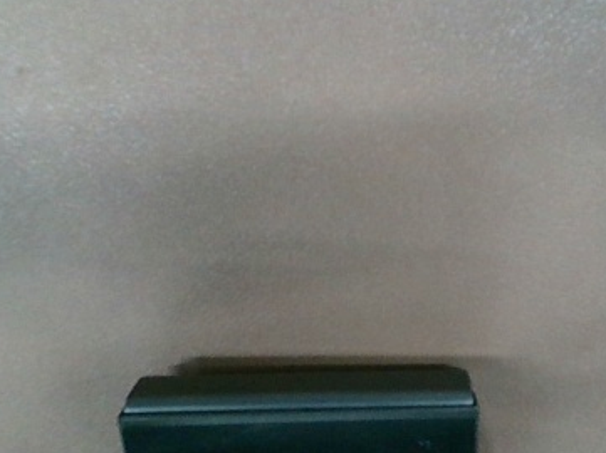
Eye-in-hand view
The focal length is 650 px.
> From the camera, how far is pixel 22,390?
Approx. 15.6 centimeters
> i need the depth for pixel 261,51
Approx. 13.0 centimeters
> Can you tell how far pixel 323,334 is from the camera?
Approx. 14.1 centimeters
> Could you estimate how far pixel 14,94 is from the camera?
Approx. 14.0 centimeters
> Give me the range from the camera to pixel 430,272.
Approx. 13.4 centimeters
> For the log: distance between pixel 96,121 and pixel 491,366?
Approx. 9.8 centimeters
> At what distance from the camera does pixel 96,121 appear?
Approx. 13.8 centimeters
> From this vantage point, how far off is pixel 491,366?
Approx. 13.7 centimeters
